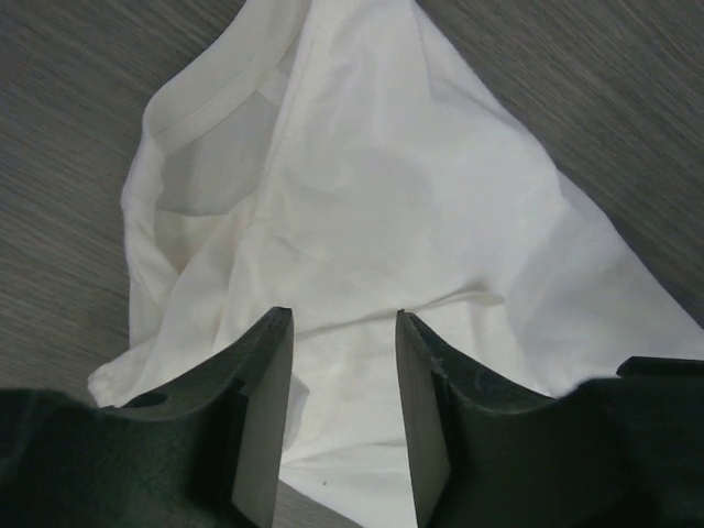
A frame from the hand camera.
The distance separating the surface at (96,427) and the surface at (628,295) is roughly 12.7 inches.
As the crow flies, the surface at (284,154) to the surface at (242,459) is 6.8 inches.
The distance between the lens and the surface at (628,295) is 11.2 inches.
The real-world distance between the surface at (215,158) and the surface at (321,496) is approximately 8.2 inches.
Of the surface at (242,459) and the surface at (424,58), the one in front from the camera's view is the surface at (242,459).
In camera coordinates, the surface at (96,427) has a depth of 1.5 inches.
